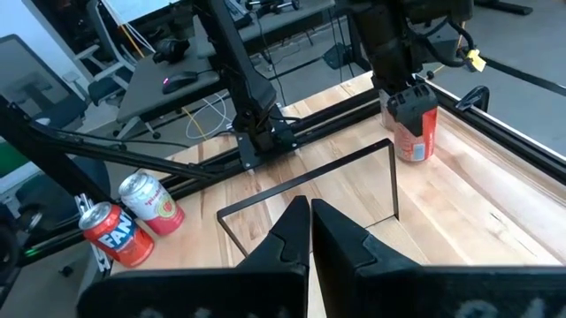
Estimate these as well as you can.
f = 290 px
Prompt: What's the physical length of the canned beverage at (x=146, y=197)?
A) 0.130 m B) 0.071 m
Response: A

Prompt: What's the physical length of the can at (x=112, y=230)?
A) 0.019 m B) 0.127 m C) 0.068 m D) 0.036 m
Response: B

Prompt: 0.13 m wide hole, the canned beverage at (x=146, y=197) pass or not
A) Yes B) No
Response: A

